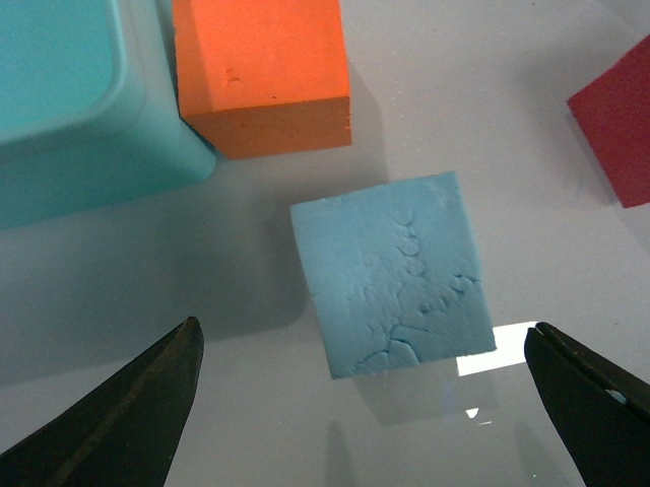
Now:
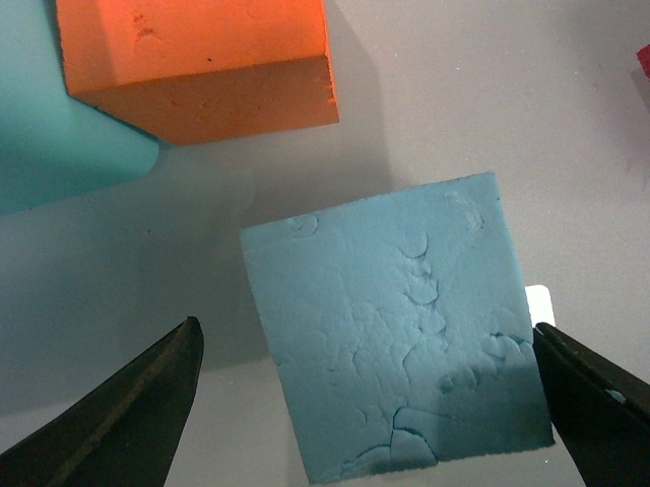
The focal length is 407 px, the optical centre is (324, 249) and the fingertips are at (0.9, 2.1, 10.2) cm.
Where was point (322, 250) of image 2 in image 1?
[344, 219]
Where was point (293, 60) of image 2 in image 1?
[327, 99]
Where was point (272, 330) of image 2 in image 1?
[310, 271]
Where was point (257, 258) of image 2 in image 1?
[301, 223]
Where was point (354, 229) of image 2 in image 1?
[366, 206]
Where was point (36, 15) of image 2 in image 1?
[167, 68]
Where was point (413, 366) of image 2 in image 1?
[403, 296]
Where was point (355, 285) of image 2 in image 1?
[366, 242]
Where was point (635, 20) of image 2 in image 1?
[565, 79]
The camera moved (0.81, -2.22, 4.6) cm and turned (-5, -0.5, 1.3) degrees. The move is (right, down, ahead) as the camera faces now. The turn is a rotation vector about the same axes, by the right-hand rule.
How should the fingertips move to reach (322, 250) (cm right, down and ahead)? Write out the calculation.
Match in image 1: (344, 219)
Lens distortion: small
With the camera's turn undone = (344, 219) rotated by (5, 0.5, -1.3) degrees = (347, 182)
Shift in y = 182 - 250 = -68 px
Pixels from centre = 182 - 249 = -67 px
Depth = (focal length · move down - pixels from centre · move ahead) / shift = (407 · (-2.22) - (-67) · 4.6) / (-68) = (-903.54 - (-308.2)) / (-68) = -595.34 / (-68) = 8.8 cm
Right of the camera = (x - centre x) · depth / focal length = (322 - 324) · 8.8 / 407 = 0.0 cm
Down from the camera = (y - centre y) · depth / focal length = (250 - 249) · 8.8 / 407 = 0.0 cm
From the fingertips = (right, down, depth) - fingertips = (0.0, 0.0, 8.8) - (0.9, 2.1, 10.2) = (-0.9, -2.1, -1.4) cm
If I closed now, would that point be between the fingertips? no
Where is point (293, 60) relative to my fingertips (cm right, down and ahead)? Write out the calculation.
Match in image 1: (327, 99)
Lens distortion: small
With the camera's turn undone = (327, 99) rotated by (5, 0.5, -1.3) degrees = (327, 57)
Shift in x = 327 - 293 = 34 px
Pixels from centre = 327 - 324 = 3 px
Depth = (focal length · move right - pixels from centre · move ahead) / shift = (407 · 0.81 - 3 · 4.6) / 34 = (329.67 - 13.8) / 34 = 315.87 / 34 = 9.3 cm
Right of the camera = (x - centre x) · depth / focal length = (293 - 324) · 9.3 / 407 = -0.7 cm
Down from the camera = (y - centre y) · depth / focal length = (60 - 249) · 9.3 / 407 = -4.3 cm
From the fingertips = (right, down, depth) - fingertips = (-0.7, -4.3, 9.3) - (0.9, 2.1, 10.2) = (-1.6, -6.4, -0.9) cm
If I closed now, would that point be between the fingertips? no
